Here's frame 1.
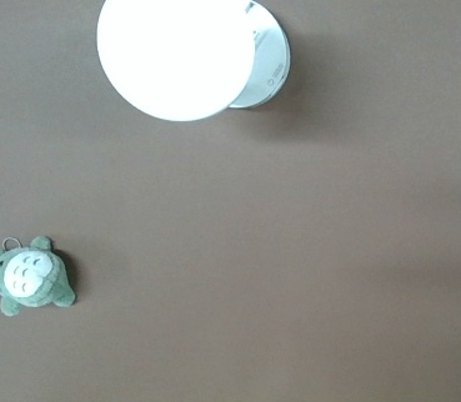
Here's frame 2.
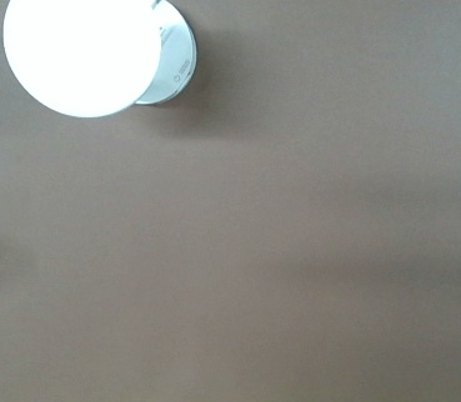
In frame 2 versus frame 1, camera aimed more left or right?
right
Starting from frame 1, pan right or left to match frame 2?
right
